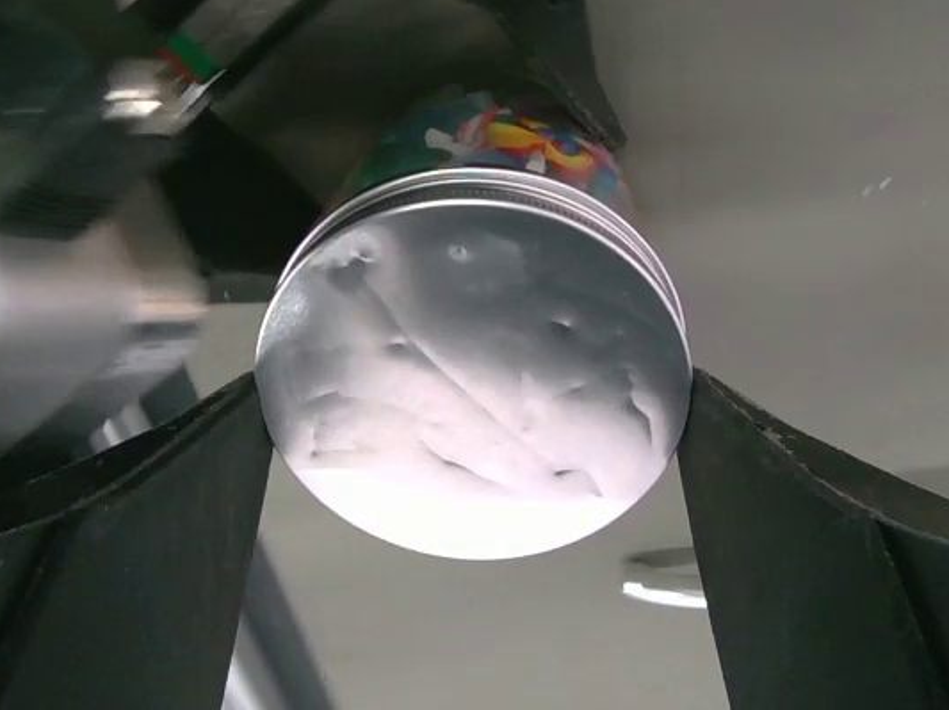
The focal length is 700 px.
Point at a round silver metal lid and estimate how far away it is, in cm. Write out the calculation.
Location: (472, 355)
Edges: (271, 306), (680, 428)
Apparent size = √((680 − 271)² + (428 − 306)²) = 427 px
True size ≈ 7.4 cm
Depth = focal length × true size / apparent size = 700 × 7.4 / 427 = 12.1 cm
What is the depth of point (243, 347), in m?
0.245
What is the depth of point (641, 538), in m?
0.274
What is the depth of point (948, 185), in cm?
19.9
